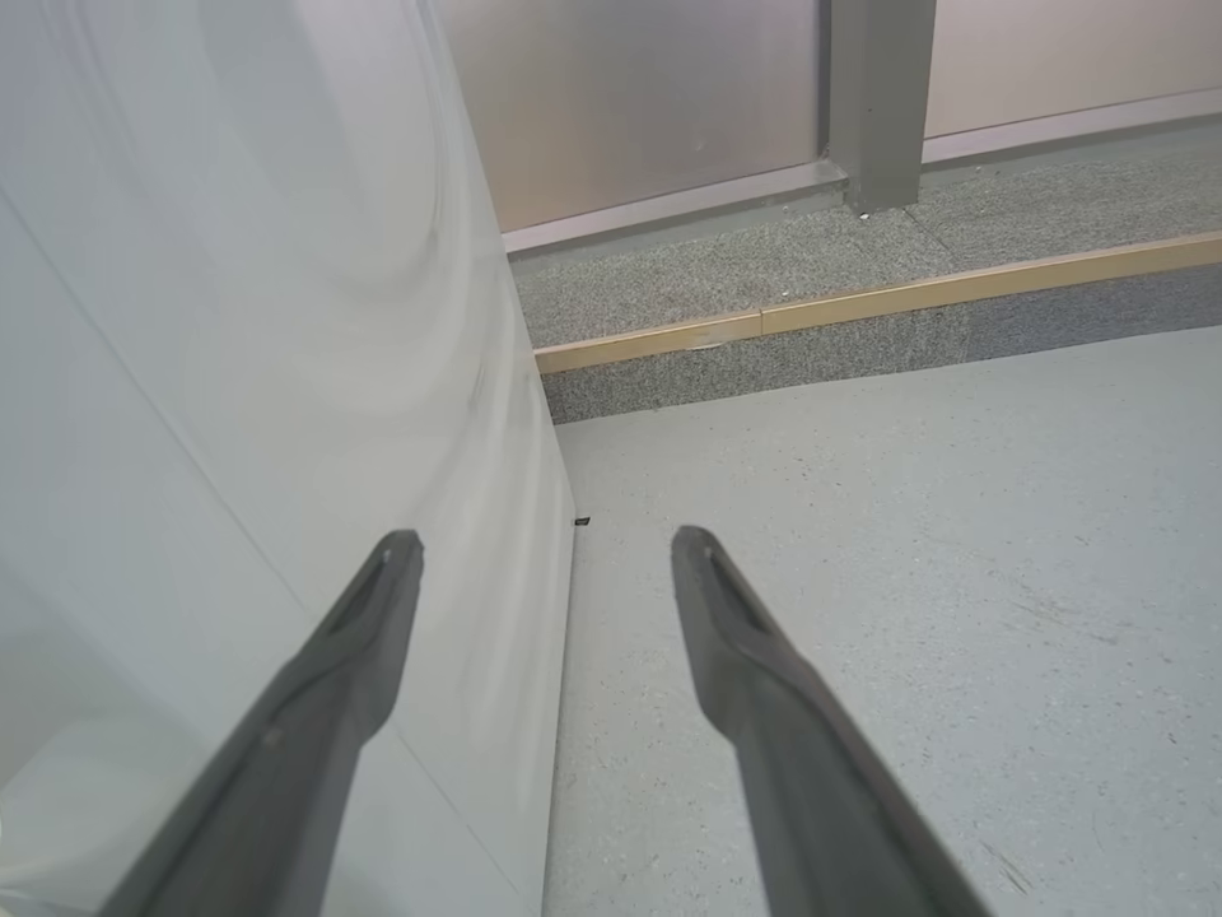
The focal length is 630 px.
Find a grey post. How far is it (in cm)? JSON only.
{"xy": [892, 87], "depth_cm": 81.0}
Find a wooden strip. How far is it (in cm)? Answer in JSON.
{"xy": [700, 333], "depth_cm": 78.5}
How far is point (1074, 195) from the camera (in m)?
0.794
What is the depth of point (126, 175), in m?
0.158
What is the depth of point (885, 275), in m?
0.759
